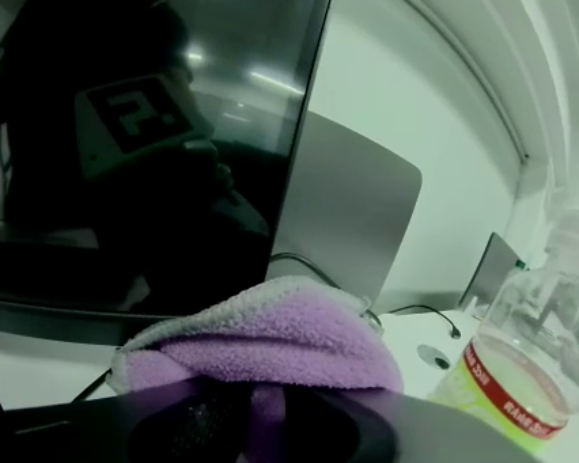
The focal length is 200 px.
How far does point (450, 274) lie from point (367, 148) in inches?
43.36

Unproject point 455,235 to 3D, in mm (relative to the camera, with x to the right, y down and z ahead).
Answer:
(799, -6, 863)

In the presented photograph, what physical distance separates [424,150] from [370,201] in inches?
24.33

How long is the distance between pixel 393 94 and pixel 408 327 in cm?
64.6

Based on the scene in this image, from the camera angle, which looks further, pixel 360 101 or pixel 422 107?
pixel 422 107

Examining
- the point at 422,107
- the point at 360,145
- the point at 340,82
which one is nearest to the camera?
the point at 360,145

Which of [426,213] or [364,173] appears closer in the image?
[364,173]

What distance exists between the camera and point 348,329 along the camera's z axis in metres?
0.08

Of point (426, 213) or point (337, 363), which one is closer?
point (337, 363)

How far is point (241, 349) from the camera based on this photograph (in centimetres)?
7.7

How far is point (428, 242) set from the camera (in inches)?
30.97

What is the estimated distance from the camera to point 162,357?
2.82 inches

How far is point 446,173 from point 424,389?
814 millimetres

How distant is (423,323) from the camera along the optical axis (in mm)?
405

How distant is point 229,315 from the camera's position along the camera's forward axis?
0.260 feet

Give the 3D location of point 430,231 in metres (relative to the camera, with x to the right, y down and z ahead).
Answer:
(0.575, -0.015, 0.772)

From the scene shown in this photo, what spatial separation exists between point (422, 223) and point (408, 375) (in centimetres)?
65.0

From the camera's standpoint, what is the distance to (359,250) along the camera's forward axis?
0.842 ft

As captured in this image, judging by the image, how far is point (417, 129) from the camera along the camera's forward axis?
623mm

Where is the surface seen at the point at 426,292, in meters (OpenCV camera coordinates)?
(0.671, 0.274, 0.886)

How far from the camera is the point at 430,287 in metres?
0.89

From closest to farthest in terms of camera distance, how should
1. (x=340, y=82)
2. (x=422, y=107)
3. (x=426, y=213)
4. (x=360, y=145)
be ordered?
(x=360, y=145), (x=340, y=82), (x=422, y=107), (x=426, y=213)

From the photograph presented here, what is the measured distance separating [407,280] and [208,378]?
905 millimetres
